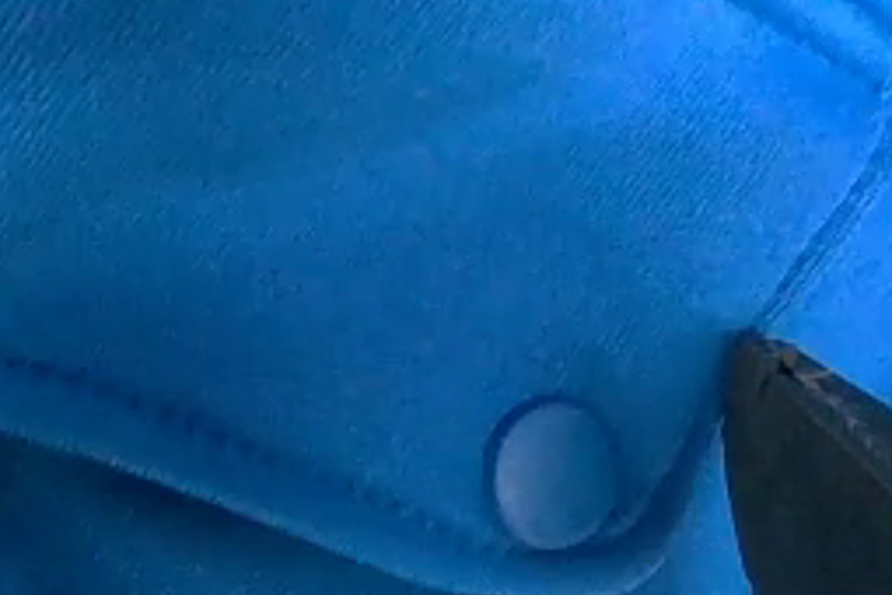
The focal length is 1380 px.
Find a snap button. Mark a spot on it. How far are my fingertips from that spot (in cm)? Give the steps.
Where the fingertips would meet: pixel (336, 368), depth ≈ 14.9 cm
Snap button: pixel (557, 470), depth ≈ 13.6 cm
Ahead = object depth − fingertip depth = 13.6 − 14.9 = -1.3 cm
Right of the fingertips ≈ 2.2 cm
Down from the fingertips ≈ 0.9 cm
Total distance = √(ahead² + right² + down²) = √((-1.3)² + 2.2² + 0.9²) = 2.7 cm
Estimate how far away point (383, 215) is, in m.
0.127
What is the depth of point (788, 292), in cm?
14.3
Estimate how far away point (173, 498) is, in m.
0.133
